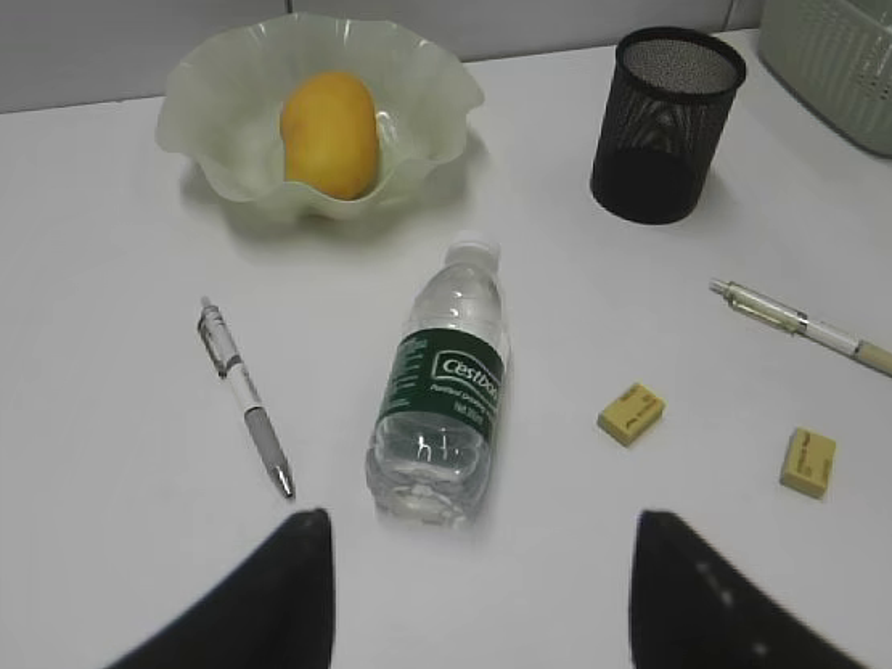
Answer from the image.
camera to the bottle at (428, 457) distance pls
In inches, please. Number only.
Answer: 14.1
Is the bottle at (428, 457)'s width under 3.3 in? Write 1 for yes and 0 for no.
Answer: 1
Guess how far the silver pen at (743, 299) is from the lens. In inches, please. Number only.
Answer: 19.2
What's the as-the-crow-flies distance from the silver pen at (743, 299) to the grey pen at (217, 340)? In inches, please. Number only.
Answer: 12.4
